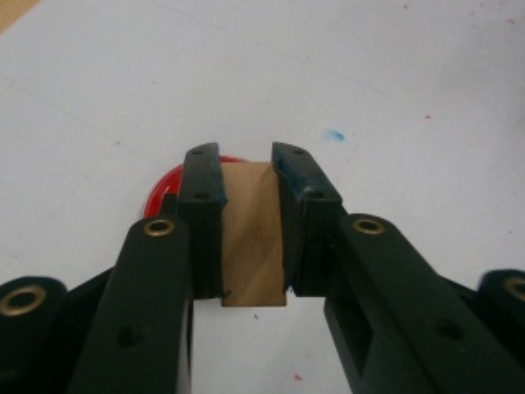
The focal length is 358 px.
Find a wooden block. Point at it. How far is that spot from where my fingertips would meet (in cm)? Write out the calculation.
Where the fingertips would meet: pixel (242, 181), depth: about 10.8 cm
Wooden block: pixel (251, 238), depth: about 9.7 cm
Forward = object depth - fingertip depth = 9.7 - 10.8 = -1.1 cm
Right of the fingertips: about 0.2 cm
Down from the fingertips: about 1.6 cm
Straight-line distance = sqrt(forward^2 + right^2 + down^2) = sqrt((-1.1)^2 + 0.2^2 + 1.6^2) = 2.0 cm
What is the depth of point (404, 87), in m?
0.233
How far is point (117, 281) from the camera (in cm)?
6.2
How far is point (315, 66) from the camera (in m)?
0.246
